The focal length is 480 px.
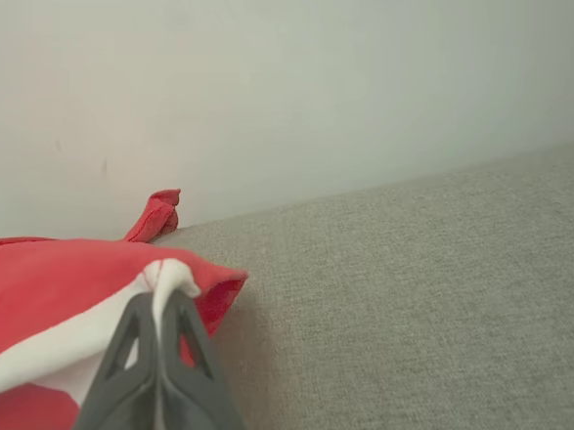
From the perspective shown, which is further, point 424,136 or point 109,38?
point 424,136

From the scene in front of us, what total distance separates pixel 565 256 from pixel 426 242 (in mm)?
55

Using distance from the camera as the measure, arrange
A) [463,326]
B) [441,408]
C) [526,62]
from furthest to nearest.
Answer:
[526,62], [463,326], [441,408]

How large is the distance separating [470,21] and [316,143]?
138mm

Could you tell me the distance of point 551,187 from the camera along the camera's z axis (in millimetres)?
279

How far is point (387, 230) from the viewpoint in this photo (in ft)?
0.884

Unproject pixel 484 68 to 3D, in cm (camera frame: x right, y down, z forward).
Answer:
(14.7, -11.0, 43.2)

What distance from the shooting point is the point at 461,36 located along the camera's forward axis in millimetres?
419

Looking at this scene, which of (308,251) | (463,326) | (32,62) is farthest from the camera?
(32,62)

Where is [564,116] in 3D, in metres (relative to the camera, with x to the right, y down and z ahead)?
(0.218, -0.075, 0.455)

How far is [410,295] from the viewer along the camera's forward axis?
21.7cm

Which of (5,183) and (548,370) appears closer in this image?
(548,370)

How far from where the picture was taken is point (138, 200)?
45.7 centimetres

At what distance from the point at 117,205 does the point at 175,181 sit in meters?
0.064

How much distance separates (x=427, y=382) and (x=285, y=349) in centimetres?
5.4

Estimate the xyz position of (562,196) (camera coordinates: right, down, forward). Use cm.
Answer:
(13.0, -0.7, 26.8)

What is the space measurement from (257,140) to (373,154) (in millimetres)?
101

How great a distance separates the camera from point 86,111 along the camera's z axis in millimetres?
413

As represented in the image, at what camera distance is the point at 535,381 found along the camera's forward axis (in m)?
0.170

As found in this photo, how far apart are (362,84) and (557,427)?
32.2 cm

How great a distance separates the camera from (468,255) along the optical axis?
0.772 ft

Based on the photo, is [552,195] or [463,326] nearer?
[463,326]

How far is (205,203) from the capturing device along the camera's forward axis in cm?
46.3
